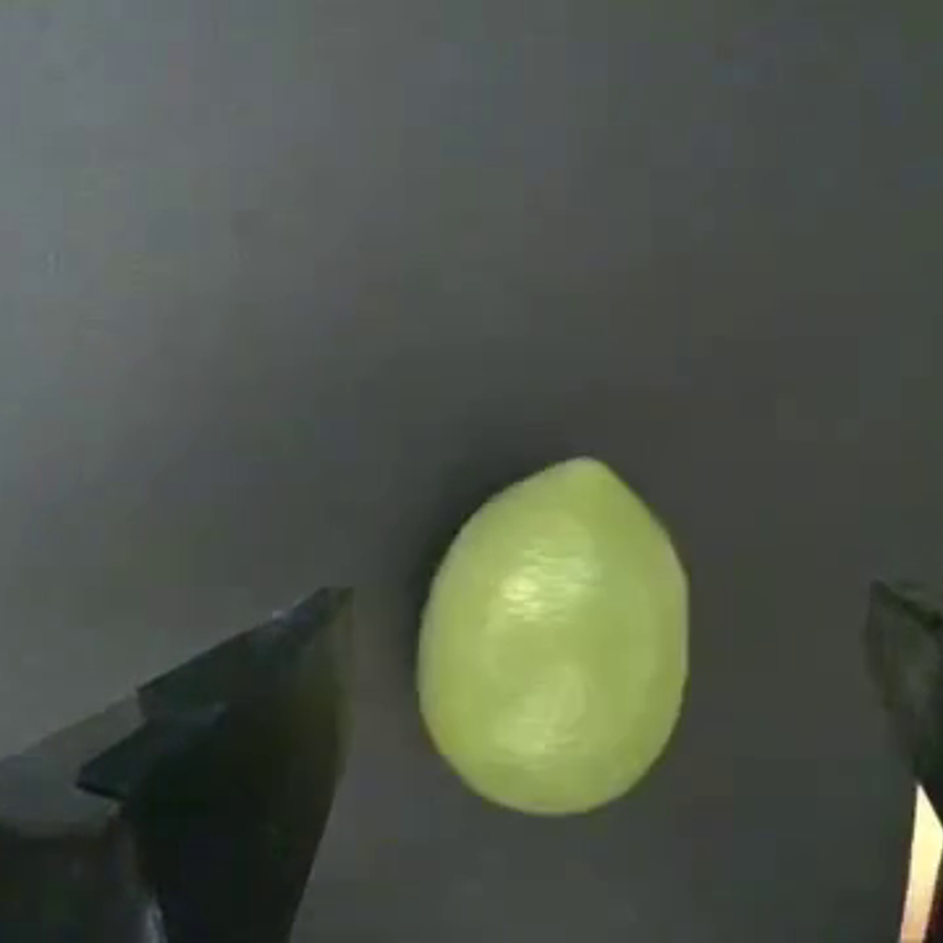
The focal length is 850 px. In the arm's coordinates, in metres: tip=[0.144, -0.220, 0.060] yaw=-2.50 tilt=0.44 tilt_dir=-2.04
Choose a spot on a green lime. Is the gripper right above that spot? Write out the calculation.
Green lime: pixel (556, 611)
Where the gripper would land: (519, 570)
Offset right in the image: about 0.005 m
Offset up in the image: about -0.007 m
Image right, in the arm's axes = (cos(yaw), sin(yaw)) = (cos(-2.50), sin(-2.50)) = (-0.801, -0.598)
Image up, in the arm's axes = (-sin(yaw), cos(yaw)) = (0.598, -0.801)
Move = offset right * image right + offset up * image up = 0.005 * (-0.801, -0.598) + (-0.007) * (0.598, -0.801) = (-0.008, 0.003) m
Target = tip + move = (0.144, -0.220) + (-0.008, 0.003) = (0.136, -0.217) m
Distance to move = sqrt((-0.008)^2 + 0.003^2) = 0.009 m
Lined up (within 0.02 m)? 0.009 < 0.02, so yes
